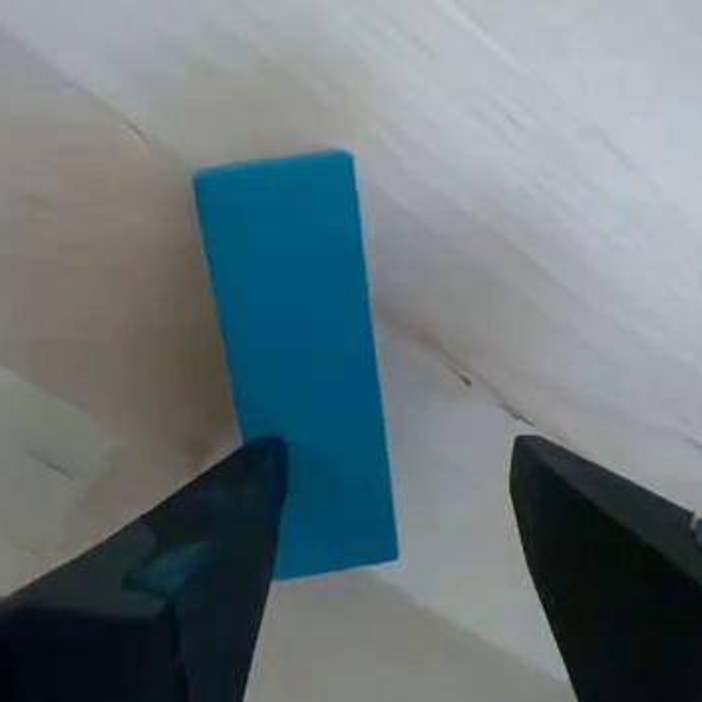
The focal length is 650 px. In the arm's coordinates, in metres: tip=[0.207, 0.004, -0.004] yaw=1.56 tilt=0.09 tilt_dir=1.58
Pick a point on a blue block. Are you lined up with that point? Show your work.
Blue block: at (295, 358)
Going straight down, the gripper lands at: (394, 435)
Error right in the image ≈ -0.018 m
Error up in the image ≈ 0.022 m
Image right, in the arm's axes = (cos(yaw), sin(yaw)) = (cos(1.56), sin(1.56)) = (0.011, 1.000)
Image up, in the arm's axes = (-sin(yaw), cos(yaw)) = (-1.000, 0.011)
Move = error right × image right + error up × image up = -0.018 × (0.011, 1.000) + 0.022 × (-1.000, 0.011) = (-0.022, -0.018) m
Goal = tip + move = (0.207, 0.004) + (-0.022, -0.018) = (0.185, -0.014) m
Length of the move = √((-0.022)² + (-0.018)²) = 0.028 m
Lined up (within 0.02 m)? 0.028 ≥ 0.02, so no
